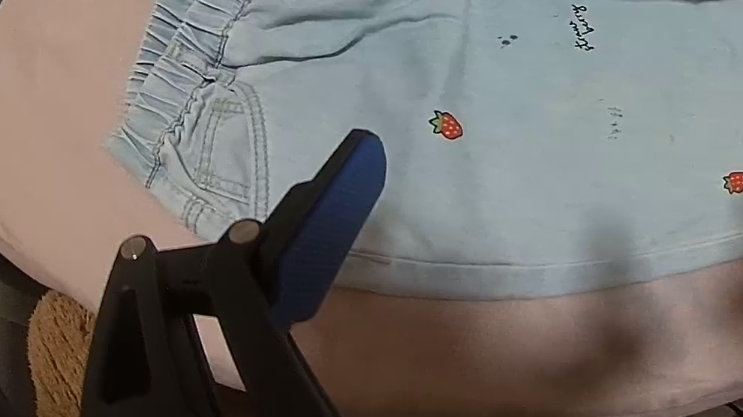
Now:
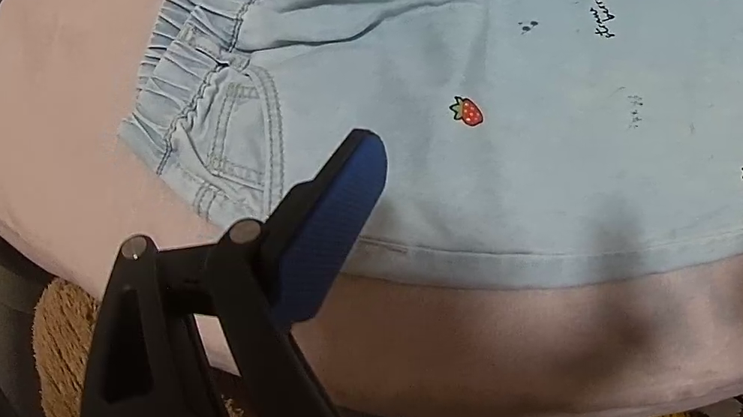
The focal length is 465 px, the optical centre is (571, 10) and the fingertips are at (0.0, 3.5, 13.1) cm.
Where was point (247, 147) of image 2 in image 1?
[233, 161]
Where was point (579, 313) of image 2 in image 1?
[564, 322]
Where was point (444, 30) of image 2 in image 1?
[424, 45]
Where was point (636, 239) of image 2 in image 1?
[618, 248]
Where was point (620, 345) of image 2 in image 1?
[606, 354]
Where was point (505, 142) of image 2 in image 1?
[485, 154]
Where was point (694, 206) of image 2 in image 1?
[676, 215]
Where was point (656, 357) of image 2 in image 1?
[641, 365]
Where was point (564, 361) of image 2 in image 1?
[549, 369]
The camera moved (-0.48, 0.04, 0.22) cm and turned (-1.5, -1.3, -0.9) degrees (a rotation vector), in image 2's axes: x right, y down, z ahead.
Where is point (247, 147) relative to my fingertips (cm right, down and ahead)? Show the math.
Match in image 1: (233, 161)
Lens distortion: too large to triangulate
Depth by eye: about 14.2 cm
Right of the camera: about -12.6 cm
Down from the camera: about 5.3 cm
From the fingertips = (right, down, depth) - fingertips = (-12.6, 5.3, 14.2) - (0.0, 3.5, 13.1) = (-12.6, 1.8, 1.1) cm
Between the fingers? no
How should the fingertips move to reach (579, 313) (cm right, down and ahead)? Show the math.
Match in image 1: (564, 322)
Lens distortion: too large to triangulate
Depth by eye: about 14.9 cm
Right of the camera: about 0.3 cm
Down from the camera: about 11.5 cm
From the fingertips = (right, down, depth) - fingertips = (0.3, 11.5, 14.9) - (0.0, 3.5, 13.1) = (0.3, 8.0, 1.8) cm
Between the fingers? no
